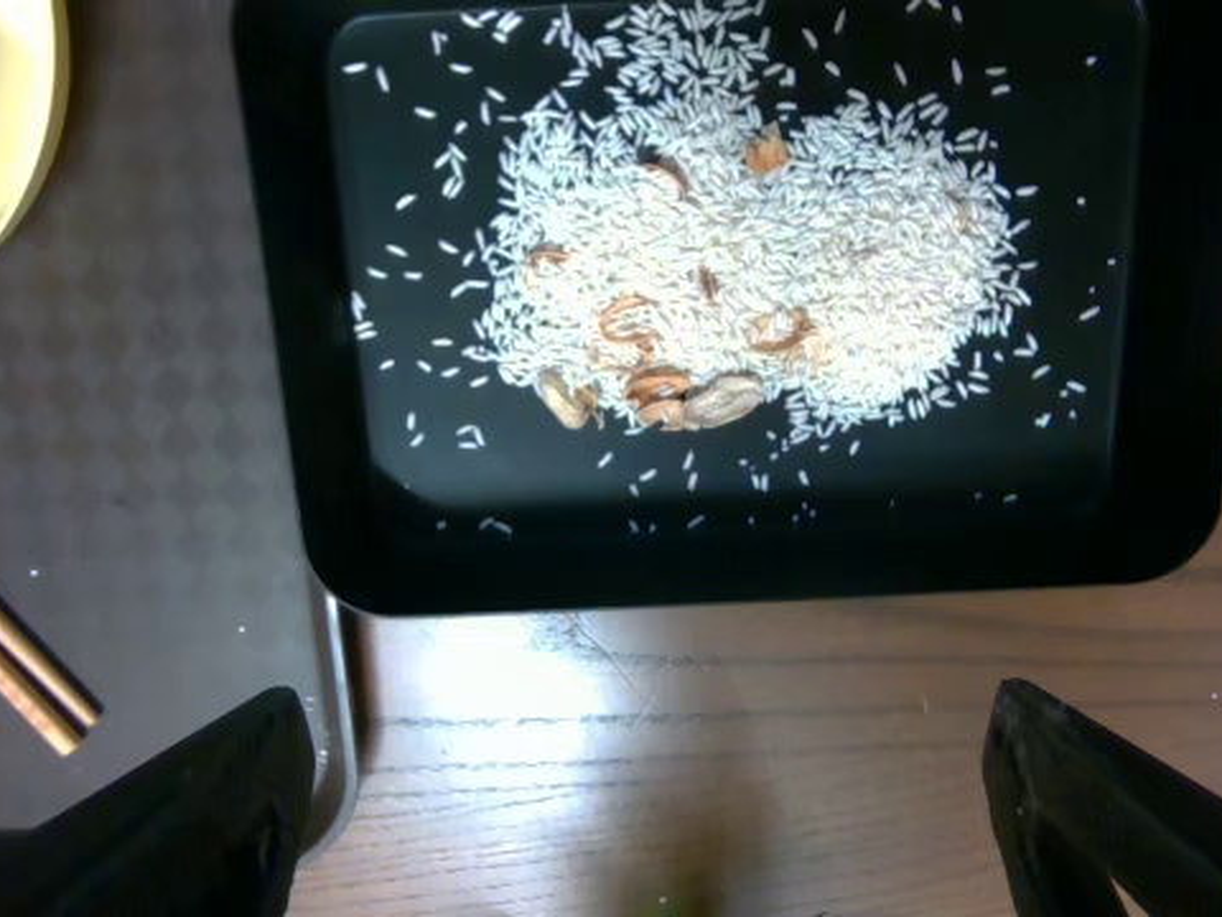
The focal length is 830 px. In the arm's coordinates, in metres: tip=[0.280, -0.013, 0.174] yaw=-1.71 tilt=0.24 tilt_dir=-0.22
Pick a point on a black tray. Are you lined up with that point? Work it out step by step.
Black tray: pixel (1134, 131)
Going straight down, the gripper lands at: (623, 454)
Offset right in the picture ≈ 0.157 m
Offset up in the picture ≈ 0.104 m
Picture right, in the arm's axes = (cos(yaw), sin(yaw)) = (cos(-1.71), sin(-1.71)) = (-0.139, -0.990)
Picture up, in the arm's axes = (-sin(yaw), cos(yaw)) = (0.990, -0.139)
Move = offset right × picture right + offset up × picture up = 0.157 × (-0.139, -0.990) + 0.104 × (0.990, -0.139) = (0.081, -0.170) m
Target = tip + move = (0.280, -0.013) + (0.081, -0.170) = (0.361, -0.183) m
Distance to move = √(0.081² + (-0.170)²) = 0.188 m
Lined up (within 0.02 m)? 0.188 ≥ 0.02, so no
